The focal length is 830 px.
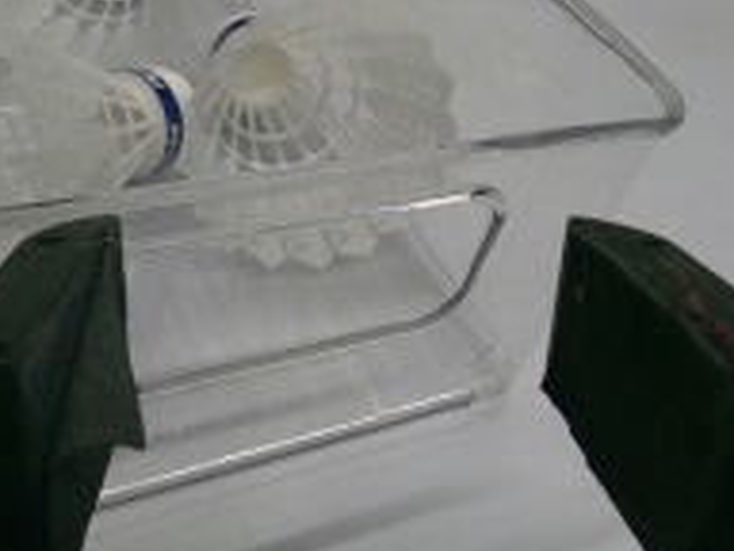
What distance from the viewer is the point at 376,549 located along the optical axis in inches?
6.06

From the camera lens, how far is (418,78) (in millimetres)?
193

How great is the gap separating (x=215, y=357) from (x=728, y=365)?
7.7 centimetres

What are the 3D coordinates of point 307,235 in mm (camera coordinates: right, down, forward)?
(-9, -6, 119)

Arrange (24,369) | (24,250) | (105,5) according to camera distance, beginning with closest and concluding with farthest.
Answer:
(24,369), (24,250), (105,5)

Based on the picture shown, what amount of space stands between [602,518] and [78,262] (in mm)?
127

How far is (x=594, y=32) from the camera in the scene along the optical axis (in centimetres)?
16.3

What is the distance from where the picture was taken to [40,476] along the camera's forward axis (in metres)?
0.075

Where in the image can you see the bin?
[579, 124]

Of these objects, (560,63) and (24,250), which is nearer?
(24,250)

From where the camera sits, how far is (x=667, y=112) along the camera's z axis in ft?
0.476

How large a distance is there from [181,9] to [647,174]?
0.535 ft

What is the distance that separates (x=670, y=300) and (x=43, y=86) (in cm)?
13.4

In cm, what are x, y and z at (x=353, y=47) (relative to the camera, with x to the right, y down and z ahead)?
(-0.4, -5.5, 20.4)

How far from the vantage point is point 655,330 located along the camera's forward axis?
90mm

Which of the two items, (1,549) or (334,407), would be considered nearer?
(1,549)

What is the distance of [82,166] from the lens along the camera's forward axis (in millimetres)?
168

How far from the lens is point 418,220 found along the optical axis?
12.8 centimetres
